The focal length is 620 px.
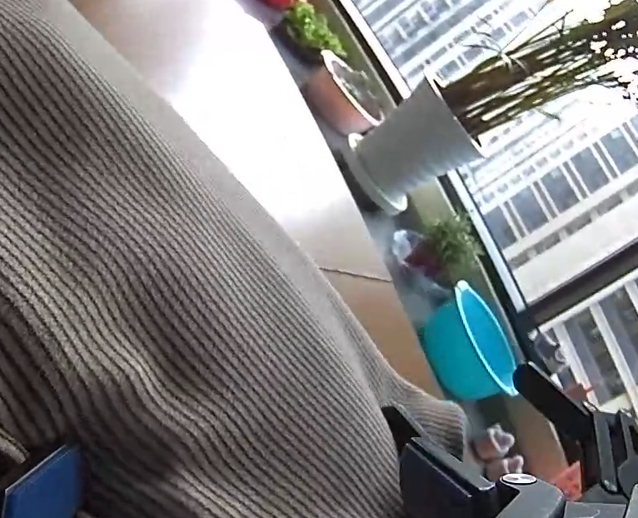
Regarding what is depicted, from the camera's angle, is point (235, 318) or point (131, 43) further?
point (131, 43)

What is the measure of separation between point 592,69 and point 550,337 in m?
0.925

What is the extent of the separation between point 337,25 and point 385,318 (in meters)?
2.548

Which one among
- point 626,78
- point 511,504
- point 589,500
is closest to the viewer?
point 511,504

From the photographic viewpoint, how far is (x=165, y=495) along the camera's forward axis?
14.5cm

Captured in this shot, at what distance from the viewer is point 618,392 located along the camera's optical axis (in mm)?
1952

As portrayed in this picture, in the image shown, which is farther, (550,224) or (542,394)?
(550,224)

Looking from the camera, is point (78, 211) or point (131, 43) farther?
point (131, 43)

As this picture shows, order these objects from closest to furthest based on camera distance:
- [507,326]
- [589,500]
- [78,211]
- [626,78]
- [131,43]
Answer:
[78,211] → [589,500] → [131,43] → [626,78] → [507,326]

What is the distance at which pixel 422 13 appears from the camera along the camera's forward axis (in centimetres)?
261.7

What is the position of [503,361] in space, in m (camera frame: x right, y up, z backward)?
(0.599, -0.321, -1.930)

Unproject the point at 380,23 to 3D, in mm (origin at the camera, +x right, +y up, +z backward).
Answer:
(303, 1087, -2744)

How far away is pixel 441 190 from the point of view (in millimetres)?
2207

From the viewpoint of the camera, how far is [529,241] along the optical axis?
217.9cm

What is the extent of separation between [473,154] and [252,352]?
1886 mm

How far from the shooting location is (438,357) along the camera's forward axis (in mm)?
1838

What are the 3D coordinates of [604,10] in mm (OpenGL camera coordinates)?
(961, 822, -1795)

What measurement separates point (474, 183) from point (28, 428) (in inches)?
91.02

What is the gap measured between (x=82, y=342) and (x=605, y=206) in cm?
217.0

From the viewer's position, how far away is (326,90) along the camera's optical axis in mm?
2268

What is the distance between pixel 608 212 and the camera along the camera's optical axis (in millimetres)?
2011

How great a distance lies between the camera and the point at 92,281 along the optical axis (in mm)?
146

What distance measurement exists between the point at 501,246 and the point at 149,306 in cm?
220.2
